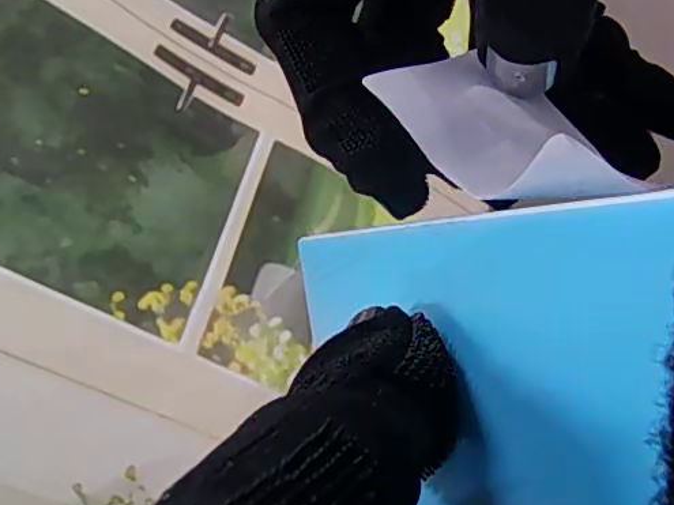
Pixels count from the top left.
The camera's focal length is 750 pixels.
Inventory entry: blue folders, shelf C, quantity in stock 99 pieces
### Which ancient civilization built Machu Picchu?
The Inca.

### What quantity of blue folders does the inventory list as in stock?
99 pieces

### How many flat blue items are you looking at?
One.

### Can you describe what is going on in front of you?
Black-gloved hands are handling a flat, bright blue item and a thin, curled white piece that looks like paper or a label. Behind them is a painted-looking picture of a pale-framed window with greenery and yellow flowers.

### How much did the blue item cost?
I can't tell from the photo.

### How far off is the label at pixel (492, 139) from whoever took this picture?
Roughly 14.7 centimeters from the viewpoint.

